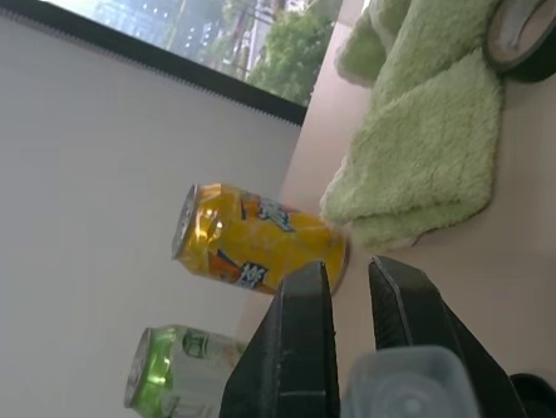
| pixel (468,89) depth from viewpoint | 9 in |
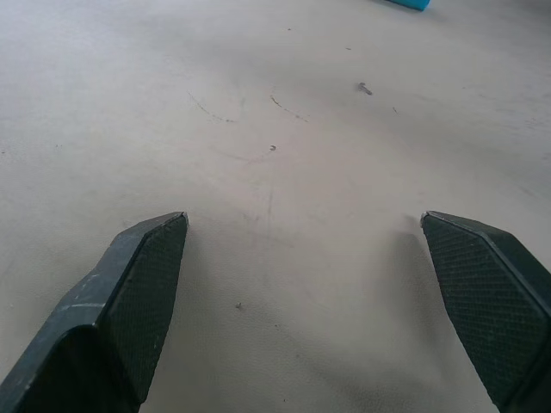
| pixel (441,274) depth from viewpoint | 4 in |
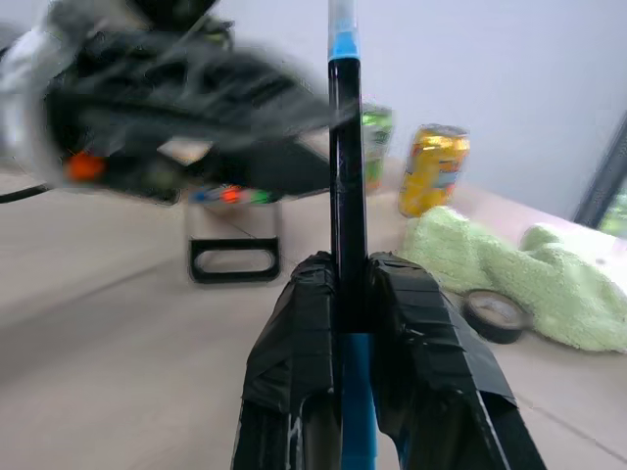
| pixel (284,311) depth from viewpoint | 3 in |
